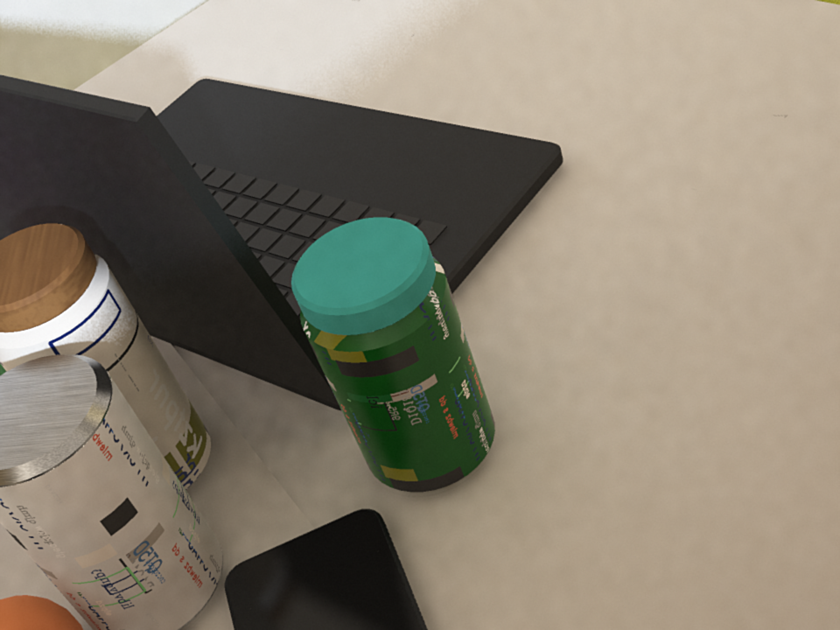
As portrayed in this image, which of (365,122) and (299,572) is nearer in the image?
(299,572)

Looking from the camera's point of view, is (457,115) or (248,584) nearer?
(248,584)

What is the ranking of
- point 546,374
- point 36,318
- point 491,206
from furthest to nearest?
point 491,206, point 546,374, point 36,318

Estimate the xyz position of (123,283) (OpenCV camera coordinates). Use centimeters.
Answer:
(-15.4, -1.6, 58.6)

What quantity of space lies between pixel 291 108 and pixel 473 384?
0.341m

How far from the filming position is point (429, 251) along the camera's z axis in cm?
44.9

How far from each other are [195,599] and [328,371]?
11.7 centimetres

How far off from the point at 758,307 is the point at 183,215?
27.3cm

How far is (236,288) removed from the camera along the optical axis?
0.495 meters

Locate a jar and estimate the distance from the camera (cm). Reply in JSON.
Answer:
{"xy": [395, 353], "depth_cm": 44.5}

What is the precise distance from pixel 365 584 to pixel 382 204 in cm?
25.6

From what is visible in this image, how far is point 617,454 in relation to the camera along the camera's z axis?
19.58 inches

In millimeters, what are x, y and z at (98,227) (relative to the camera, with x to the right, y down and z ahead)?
(-152, -42, 533)

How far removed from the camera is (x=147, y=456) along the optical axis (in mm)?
450

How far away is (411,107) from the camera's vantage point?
749 millimetres

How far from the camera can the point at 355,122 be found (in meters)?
0.727

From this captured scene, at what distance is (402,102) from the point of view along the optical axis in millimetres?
757

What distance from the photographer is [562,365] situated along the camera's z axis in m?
0.545
